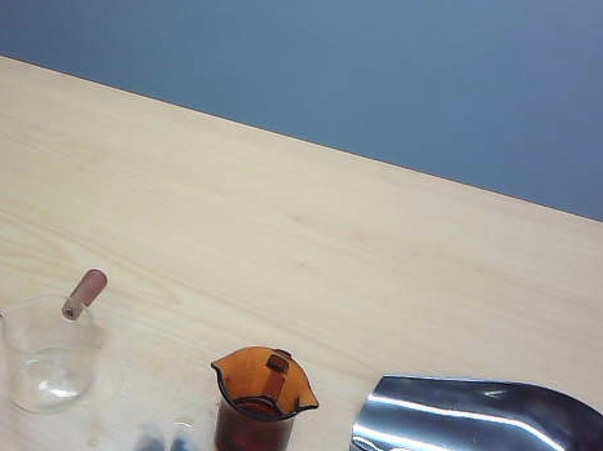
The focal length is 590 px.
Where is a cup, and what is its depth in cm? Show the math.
Pixel: (52, 348)
Edge pixels: (7, 358), (99, 346)
Size in pixels = √((99 - 7)² + (358 - 346)²) = 93 px
True size ≈ 6.9 cm
Depth = focal length · true size / size in pixels = 590 · 6.9 / 93 = 43.8 cm
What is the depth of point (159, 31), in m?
1.771
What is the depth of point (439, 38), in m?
1.452
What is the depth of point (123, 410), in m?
0.422
